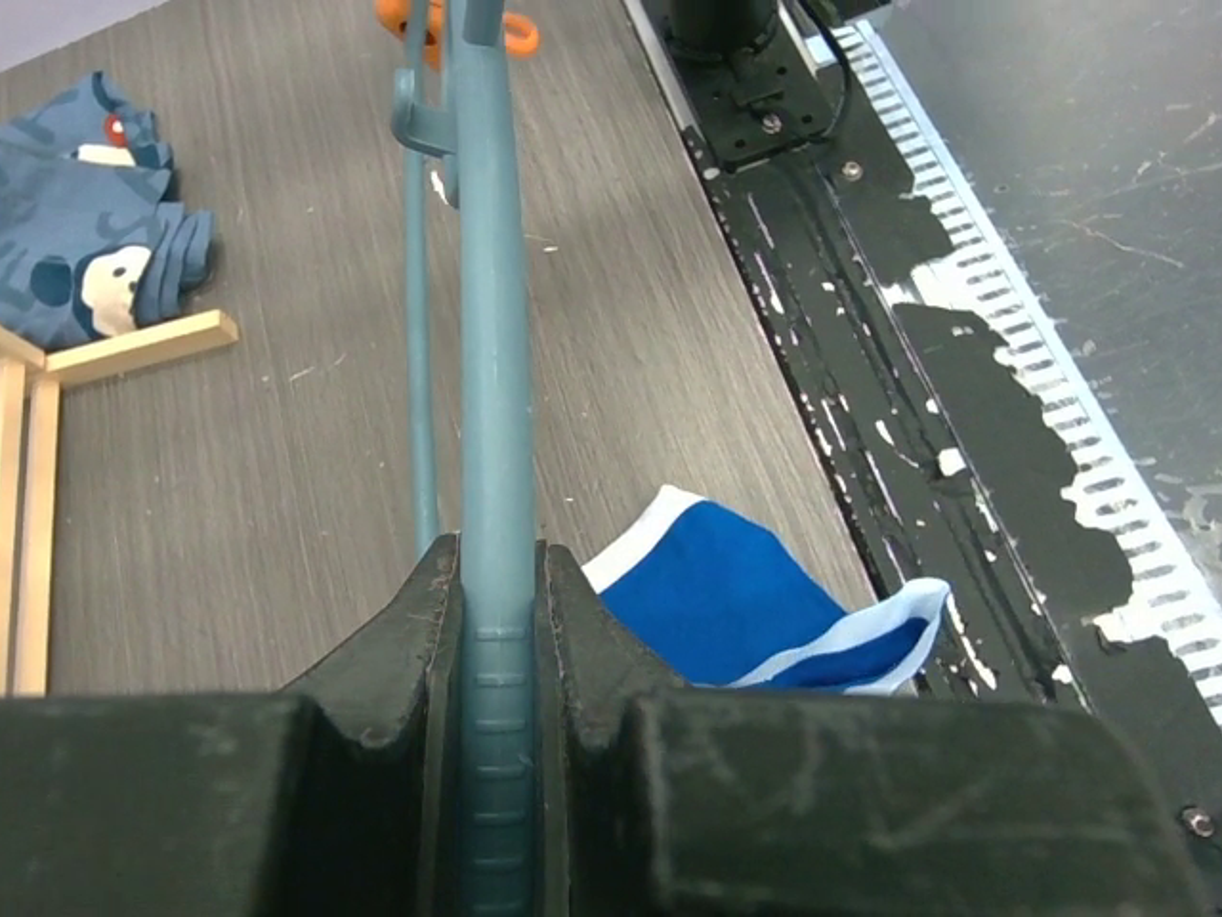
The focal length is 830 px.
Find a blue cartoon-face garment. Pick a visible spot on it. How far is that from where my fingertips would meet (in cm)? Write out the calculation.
Where the fingertips would meet: pixel (491, 563), depth ≈ 14.9 cm
Blue cartoon-face garment: pixel (92, 285), depth ≈ 53.1 cm
Forward = object depth − fingertip depth = 53.1 − 14.9 = 38.2 cm
Right of the fingertips ≈ -26.5 cm
Down from the fingertips ≈ -13.3 cm
Straight-line distance = √(forward² + right² + down²) = √(38.2² + (-26.5)² + (-13.3)²) = 48.4 cm
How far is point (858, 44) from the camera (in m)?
0.496
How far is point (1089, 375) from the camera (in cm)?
40.1
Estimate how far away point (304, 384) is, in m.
0.511
